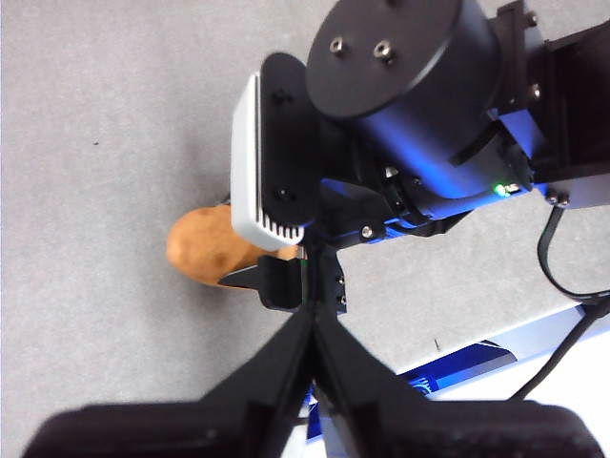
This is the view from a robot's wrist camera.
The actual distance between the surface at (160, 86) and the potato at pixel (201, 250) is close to 7 inches.
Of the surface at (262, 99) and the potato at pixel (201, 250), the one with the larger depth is the potato at pixel (201, 250).
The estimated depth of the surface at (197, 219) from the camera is 12 inches.
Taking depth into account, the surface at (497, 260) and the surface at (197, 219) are 10 inches apart.
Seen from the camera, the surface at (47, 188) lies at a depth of 14 inches.
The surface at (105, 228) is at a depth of 14 inches.
